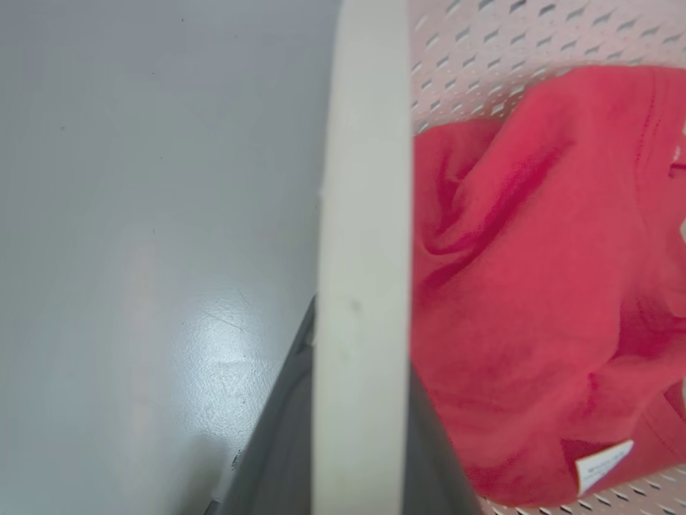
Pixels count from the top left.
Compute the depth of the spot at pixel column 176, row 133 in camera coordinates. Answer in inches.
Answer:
I'd estimate 7.6 inches.
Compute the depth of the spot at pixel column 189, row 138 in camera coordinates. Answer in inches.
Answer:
I'd estimate 7.6 inches.
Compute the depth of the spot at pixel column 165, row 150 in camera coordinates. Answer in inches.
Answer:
I'd estimate 7.5 inches.
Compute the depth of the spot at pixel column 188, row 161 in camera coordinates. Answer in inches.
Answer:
I'd estimate 7.6 inches.
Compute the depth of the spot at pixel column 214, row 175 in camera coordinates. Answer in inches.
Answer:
I'd estimate 7.7 inches.
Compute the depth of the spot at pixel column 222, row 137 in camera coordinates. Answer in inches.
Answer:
I'd estimate 7.7 inches.
